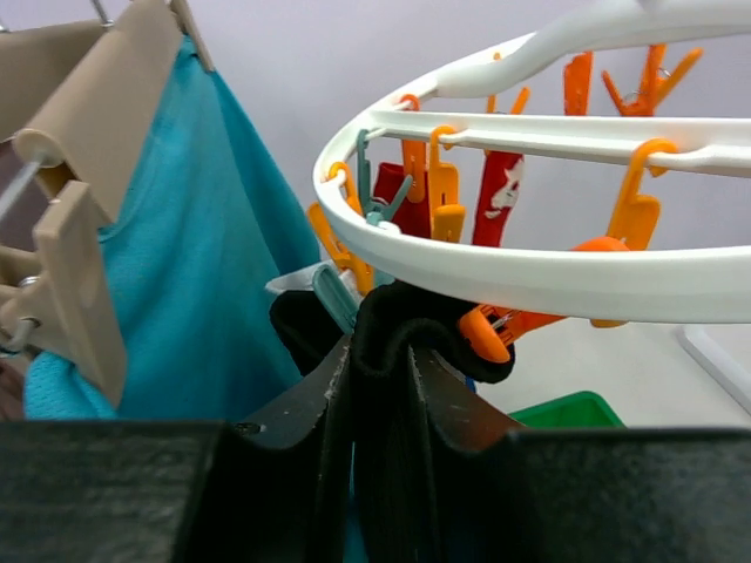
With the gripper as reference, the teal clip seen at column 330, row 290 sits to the left.
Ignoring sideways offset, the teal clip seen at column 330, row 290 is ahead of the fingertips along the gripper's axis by 0.034 meters.
